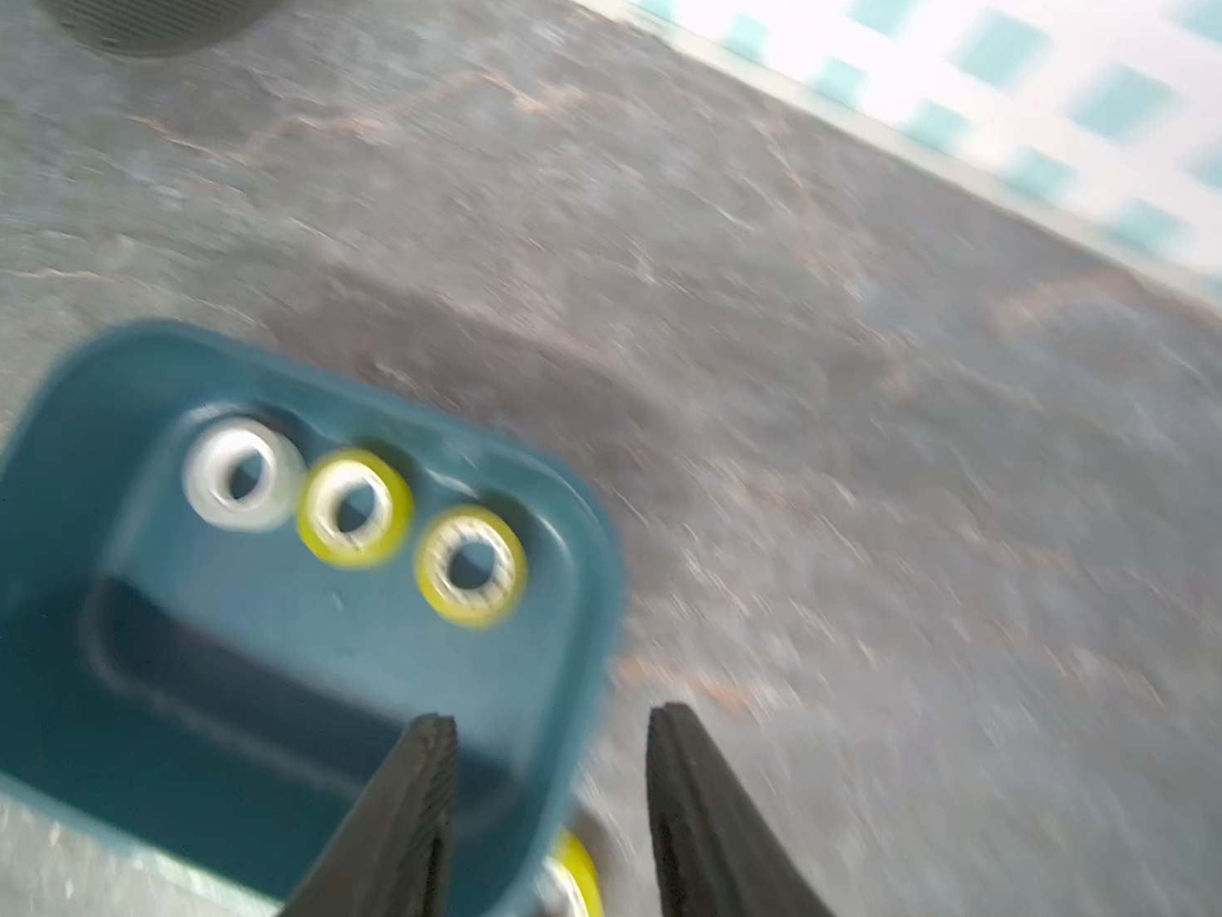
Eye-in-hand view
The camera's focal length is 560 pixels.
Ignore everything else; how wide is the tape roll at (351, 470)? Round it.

Best guess: 5 cm.

